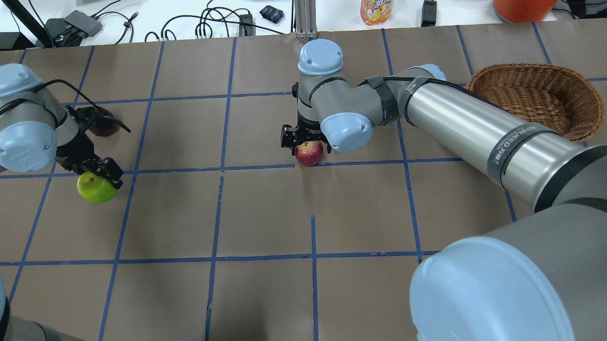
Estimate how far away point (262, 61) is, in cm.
104.2
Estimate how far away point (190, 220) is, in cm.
83.8
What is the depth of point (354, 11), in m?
1.215
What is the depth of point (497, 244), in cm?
22.7
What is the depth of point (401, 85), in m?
0.540
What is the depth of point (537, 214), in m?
0.252
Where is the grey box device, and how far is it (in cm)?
(80, 20), 124.1 cm
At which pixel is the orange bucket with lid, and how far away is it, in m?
(512, 11), 1.109 m
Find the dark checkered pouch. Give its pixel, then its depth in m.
(273, 15), 1.209 m
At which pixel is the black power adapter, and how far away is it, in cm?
(428, 18), 115.5 cm
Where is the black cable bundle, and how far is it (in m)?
(245, 20), 1.186 m
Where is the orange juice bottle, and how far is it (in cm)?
(372, 12), 115.2 cm
